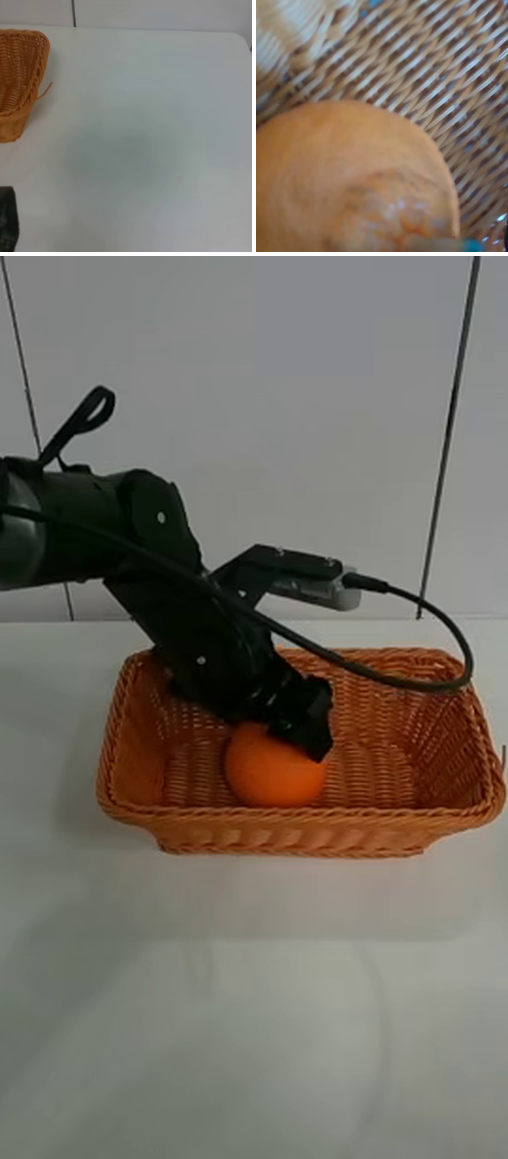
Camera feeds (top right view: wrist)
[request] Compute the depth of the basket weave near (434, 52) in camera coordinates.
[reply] 188 millimetres
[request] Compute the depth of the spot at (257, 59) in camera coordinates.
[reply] 143 millimetres
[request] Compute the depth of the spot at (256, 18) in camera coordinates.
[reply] 125 millimetres
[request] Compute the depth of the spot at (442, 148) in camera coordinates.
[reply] 192 millimetres
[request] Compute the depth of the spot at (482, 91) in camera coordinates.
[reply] 197 millimetres
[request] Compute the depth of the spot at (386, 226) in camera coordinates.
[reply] 113 millimetres
